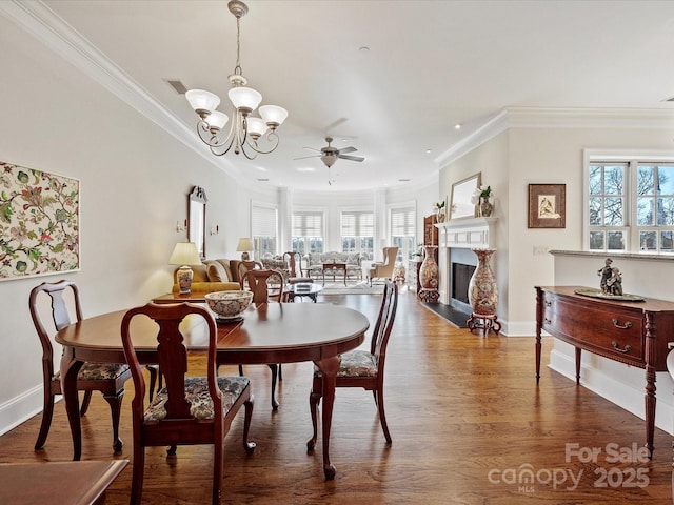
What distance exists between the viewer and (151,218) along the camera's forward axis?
13.0 ft

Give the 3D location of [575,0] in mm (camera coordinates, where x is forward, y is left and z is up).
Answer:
(2256, -1647, 1742)

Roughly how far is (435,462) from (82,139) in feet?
12.1

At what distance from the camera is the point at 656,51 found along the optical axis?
2.87m

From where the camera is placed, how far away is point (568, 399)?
2.61m

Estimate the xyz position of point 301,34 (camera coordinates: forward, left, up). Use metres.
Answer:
(2.60, 0.28, 1.74)

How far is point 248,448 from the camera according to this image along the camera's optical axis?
1.95 m

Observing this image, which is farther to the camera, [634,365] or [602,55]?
[602,55]

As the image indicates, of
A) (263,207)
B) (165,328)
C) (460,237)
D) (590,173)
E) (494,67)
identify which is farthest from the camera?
(263,207)

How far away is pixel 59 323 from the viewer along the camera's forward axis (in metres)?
2.03

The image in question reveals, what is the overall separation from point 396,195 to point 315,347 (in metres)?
8.81

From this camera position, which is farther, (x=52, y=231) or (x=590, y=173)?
(x=590, y=173)

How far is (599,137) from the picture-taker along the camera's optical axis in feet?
13.8

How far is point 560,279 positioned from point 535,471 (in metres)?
1.94

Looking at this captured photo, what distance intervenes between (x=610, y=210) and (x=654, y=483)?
372cm

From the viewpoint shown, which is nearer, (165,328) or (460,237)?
(165,328)

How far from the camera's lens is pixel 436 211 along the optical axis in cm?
671

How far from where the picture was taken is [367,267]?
10.3 m

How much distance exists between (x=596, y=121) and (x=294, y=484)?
17.0 ft

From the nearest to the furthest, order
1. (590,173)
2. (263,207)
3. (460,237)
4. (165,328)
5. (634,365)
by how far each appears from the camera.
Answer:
1. (165,328)
2. (634,365)
3. (590,173)
4. (460,237)
5. (263,207)

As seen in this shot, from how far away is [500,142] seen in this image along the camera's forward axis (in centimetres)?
442

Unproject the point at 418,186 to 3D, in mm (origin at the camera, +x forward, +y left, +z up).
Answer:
(8992, -2247, 1812)

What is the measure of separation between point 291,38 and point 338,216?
8.05 metres
